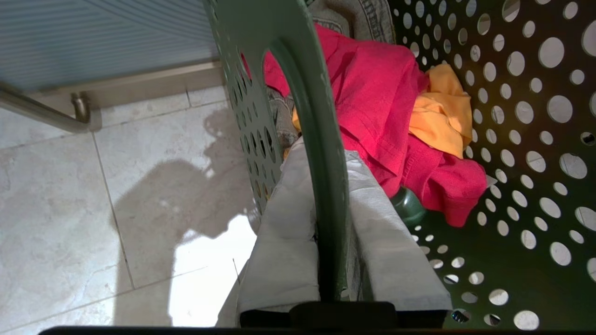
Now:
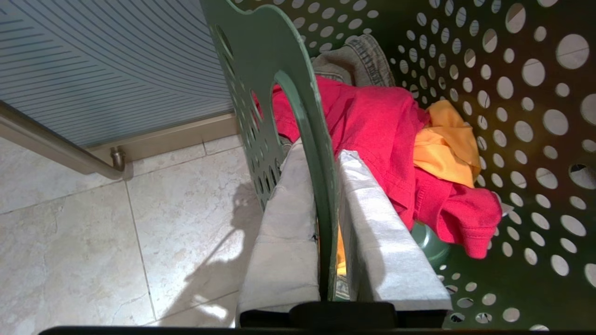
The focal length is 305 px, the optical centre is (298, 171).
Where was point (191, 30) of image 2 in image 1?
out of view
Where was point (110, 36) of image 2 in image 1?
out of view
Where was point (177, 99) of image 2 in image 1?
[155, 36]
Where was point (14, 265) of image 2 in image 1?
out of view
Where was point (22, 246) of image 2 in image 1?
out of view
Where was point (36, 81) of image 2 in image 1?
out of view
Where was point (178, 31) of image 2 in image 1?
out of view
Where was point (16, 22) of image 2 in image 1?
out of view
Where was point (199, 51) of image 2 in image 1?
out of view
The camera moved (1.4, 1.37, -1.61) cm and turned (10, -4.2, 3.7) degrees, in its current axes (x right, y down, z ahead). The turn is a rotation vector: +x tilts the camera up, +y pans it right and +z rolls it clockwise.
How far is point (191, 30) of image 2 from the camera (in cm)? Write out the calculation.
Match in image 1: out of view, so can't triangulate
Depth: about 37.0 cm
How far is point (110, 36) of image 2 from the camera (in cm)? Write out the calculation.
Match in image 1: out of view, so can't triangulate
Depth: about 32.7 cm
